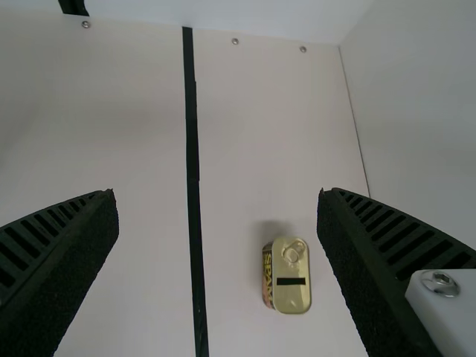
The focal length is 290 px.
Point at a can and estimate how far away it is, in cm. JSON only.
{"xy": [286, 278], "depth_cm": 39.5}
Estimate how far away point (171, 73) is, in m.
0.494
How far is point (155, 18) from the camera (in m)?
0.506
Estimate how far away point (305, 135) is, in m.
0.524
